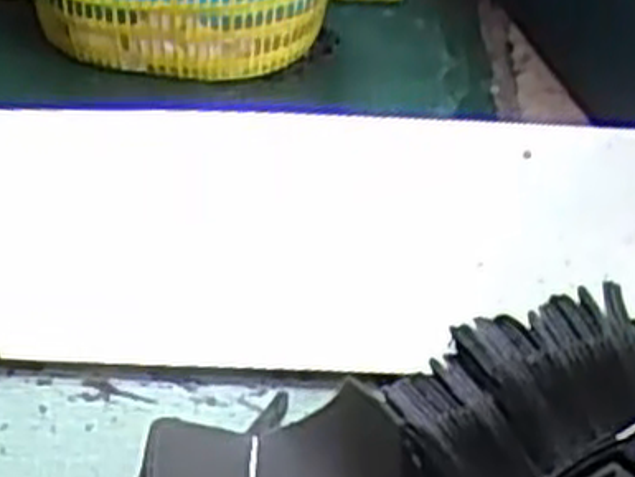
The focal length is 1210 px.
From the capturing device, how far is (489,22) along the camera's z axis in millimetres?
1826

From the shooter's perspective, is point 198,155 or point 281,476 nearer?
point 281,476

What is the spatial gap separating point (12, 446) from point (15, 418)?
0.017m

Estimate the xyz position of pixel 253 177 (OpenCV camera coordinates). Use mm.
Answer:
(-42, -39, 793)

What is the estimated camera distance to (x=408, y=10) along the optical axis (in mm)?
1840

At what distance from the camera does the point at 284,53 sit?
67.75 inches

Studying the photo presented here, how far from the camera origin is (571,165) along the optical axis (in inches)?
30.07

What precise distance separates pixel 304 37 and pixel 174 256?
33.50 inches

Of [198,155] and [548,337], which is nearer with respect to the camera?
[548,337]

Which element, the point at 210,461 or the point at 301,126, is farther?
the point at 301,126

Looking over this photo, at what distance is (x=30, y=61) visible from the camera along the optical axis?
6.286ft

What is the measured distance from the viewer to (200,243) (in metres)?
0.868

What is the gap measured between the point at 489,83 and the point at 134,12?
0.499m

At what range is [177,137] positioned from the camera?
76.9 cm

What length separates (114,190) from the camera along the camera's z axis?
0.824m

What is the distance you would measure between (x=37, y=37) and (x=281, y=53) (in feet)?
1.397

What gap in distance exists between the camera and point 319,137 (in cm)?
76.5

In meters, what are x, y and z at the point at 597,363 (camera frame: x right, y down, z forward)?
(0.119, 0.055, 0.540)

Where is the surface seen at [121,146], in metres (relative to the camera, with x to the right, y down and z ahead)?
(-0.126, -0.060, 0.778)

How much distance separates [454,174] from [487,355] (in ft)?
0.780
